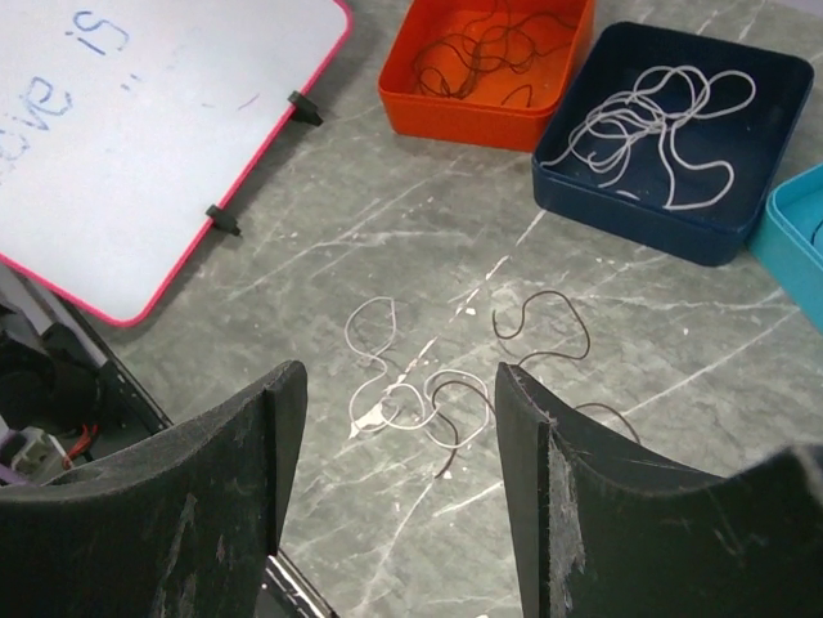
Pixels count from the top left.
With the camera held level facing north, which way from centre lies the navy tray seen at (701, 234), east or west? East
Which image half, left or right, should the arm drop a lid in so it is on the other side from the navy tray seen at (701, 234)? Left
